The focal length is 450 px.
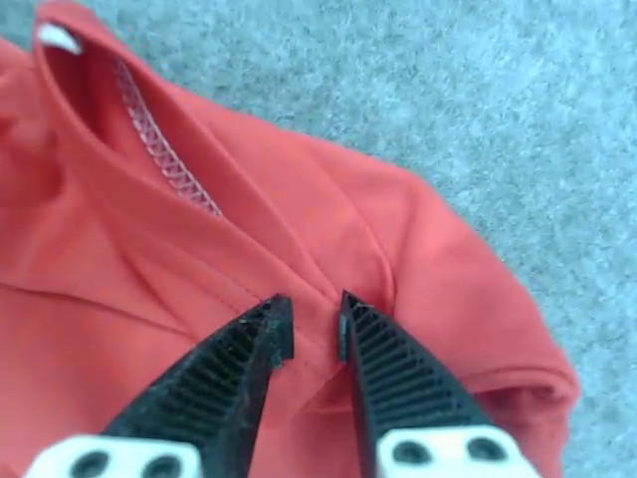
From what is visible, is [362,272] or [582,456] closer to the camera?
[362,272]

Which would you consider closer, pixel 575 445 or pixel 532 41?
pixel 532 41

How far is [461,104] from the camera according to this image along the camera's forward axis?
0.138 metres

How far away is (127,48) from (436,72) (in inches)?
3.39

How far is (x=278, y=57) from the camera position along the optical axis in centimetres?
12.5

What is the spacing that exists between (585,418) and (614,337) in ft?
0.107

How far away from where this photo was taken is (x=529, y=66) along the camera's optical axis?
0.457 ft

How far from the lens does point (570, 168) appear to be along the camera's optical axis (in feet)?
0.493

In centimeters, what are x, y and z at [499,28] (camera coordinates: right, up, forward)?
(5.5, 6.1, 13.5)

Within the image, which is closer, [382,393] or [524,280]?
[382,393]

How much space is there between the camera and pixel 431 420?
0.081 meters

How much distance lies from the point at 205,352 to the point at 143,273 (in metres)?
0.046

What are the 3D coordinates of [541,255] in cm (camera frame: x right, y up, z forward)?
(7.8, -0.7, 15.4)

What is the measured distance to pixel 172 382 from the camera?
90mm

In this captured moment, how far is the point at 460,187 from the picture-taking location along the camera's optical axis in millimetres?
144

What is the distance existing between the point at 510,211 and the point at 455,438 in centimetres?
9.4

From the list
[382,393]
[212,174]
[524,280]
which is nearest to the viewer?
[382,393]

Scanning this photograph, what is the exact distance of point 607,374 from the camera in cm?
16.8

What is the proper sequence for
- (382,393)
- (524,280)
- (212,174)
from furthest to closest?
(524,280), (212,174), (382,393)

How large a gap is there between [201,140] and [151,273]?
0.141 ft

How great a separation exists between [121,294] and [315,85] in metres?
0.084

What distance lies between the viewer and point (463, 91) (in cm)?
13.7

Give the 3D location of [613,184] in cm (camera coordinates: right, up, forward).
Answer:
(10.2, 1.7, 15.4)
